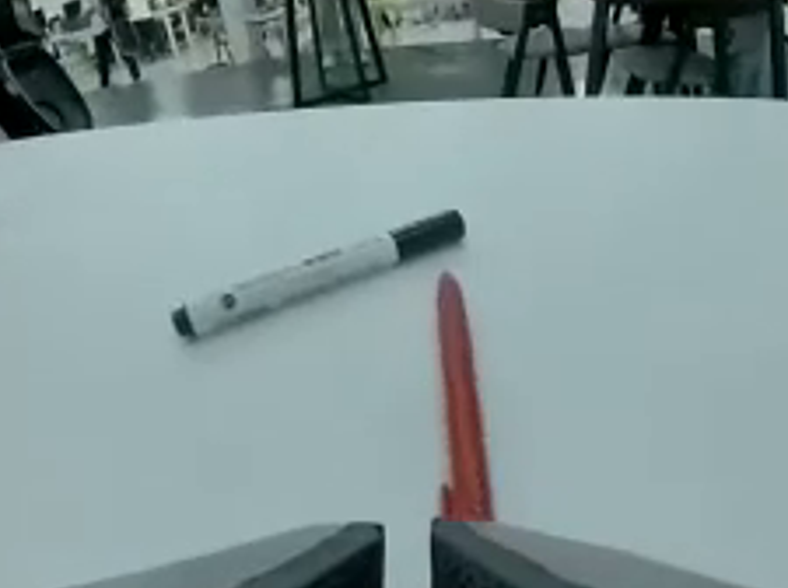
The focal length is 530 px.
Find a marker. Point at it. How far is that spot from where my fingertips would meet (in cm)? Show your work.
Where the fingertips would meet: pixel (380, 509), depth ≈ 10.7 cm
Marker: pixel (320, 274), depth ≈ 23.9 cm
Forward = object depth − fingertip depth = 23.9 − 10.7 = 13.2 cm
Right of the fingertips ≈ -3.5 cm
Down from the fingertips ≈ -4.6 cm
Total distance = √(forward² + right² + down²) = √(13.2² + (-3.5)² + (-4.6)²) = 14.4 cm
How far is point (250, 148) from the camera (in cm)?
43.6
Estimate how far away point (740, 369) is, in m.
0.180
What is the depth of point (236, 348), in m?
0.223
